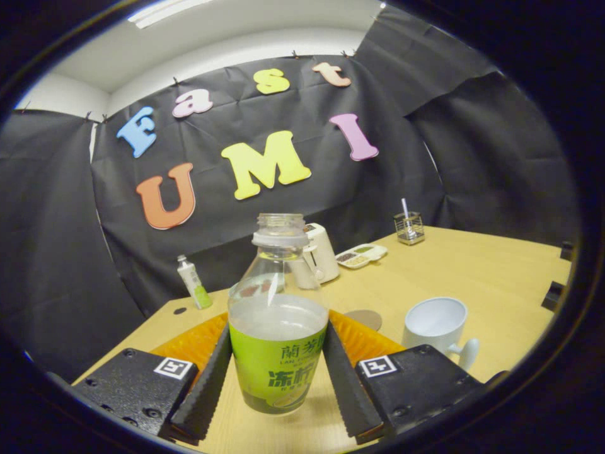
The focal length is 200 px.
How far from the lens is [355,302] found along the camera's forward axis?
0.369 metres

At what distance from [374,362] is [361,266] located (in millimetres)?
537

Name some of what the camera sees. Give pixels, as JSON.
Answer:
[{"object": "cup", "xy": [436, 325]}, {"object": "table", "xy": [475, 277]}]

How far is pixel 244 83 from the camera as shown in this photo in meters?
0.810

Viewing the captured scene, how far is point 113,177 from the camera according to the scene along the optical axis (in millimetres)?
639

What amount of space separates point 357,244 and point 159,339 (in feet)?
2.685

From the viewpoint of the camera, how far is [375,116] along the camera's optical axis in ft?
2.960

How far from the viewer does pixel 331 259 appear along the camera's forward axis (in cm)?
52.5

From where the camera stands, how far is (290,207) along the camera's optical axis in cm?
81.4

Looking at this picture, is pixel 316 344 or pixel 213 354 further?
pixel 316 344

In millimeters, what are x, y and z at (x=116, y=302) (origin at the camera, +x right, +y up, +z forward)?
(-760, -364, 511)

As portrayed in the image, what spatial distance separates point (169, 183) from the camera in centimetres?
73.9

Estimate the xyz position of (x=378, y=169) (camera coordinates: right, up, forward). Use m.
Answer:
(0.369, 0.313, 0.889)

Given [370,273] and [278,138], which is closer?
[370,273]

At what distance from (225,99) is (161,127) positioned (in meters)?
0.381

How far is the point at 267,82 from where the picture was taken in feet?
2.723

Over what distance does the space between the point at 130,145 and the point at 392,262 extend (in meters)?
1.315

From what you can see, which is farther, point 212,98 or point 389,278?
point 212,98
